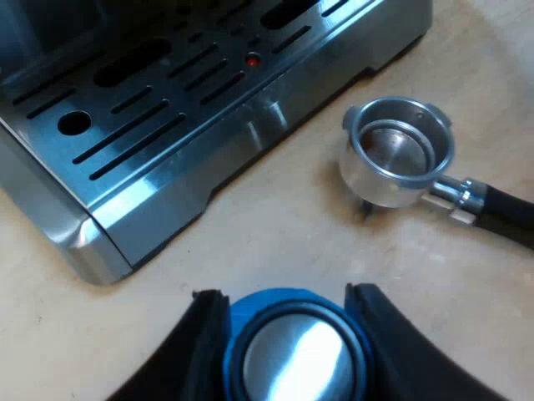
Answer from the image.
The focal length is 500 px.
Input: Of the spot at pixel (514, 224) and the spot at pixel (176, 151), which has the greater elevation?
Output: the spot at pixel (176, 151)
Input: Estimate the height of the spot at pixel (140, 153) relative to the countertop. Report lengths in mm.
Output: around 57 mm
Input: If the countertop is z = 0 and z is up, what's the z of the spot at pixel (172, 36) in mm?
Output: around 56 mm
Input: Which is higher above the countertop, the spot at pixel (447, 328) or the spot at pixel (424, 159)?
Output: the spot at pixel (424, 159)
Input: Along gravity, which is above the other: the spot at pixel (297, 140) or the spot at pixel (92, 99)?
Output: the spot at pixel (92, 99)
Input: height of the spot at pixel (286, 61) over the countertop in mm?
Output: around 56 mm
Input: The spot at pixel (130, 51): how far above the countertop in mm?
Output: around 55 mm
